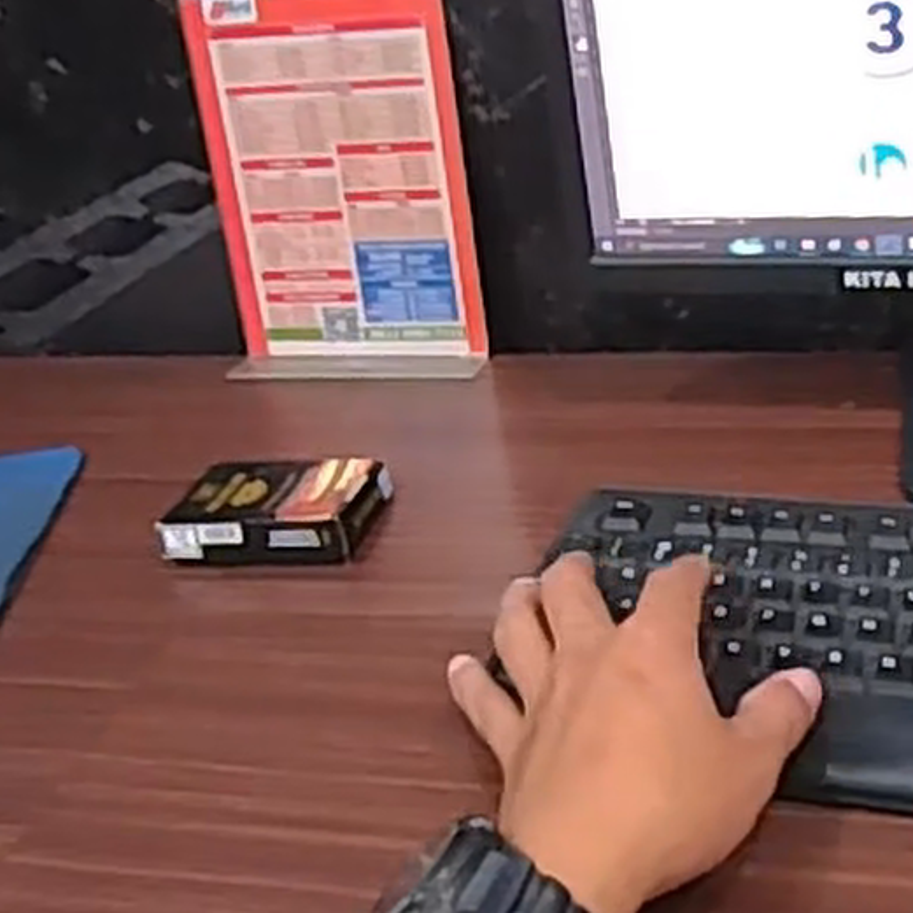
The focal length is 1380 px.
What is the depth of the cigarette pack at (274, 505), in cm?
64.5
